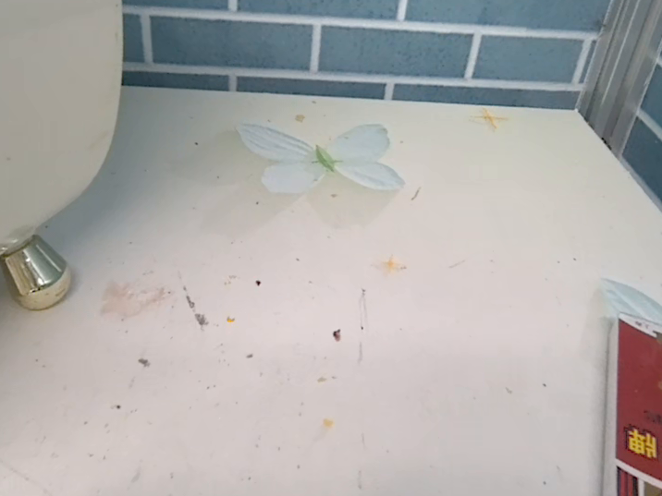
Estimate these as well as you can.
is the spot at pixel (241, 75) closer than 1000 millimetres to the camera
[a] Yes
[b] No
a
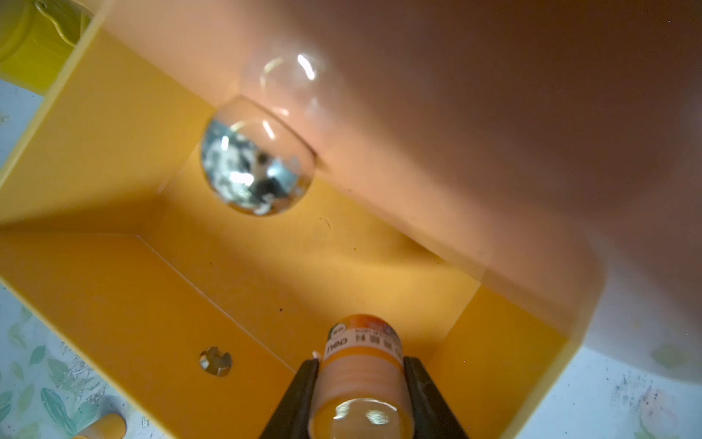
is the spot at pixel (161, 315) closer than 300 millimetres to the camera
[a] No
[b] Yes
b
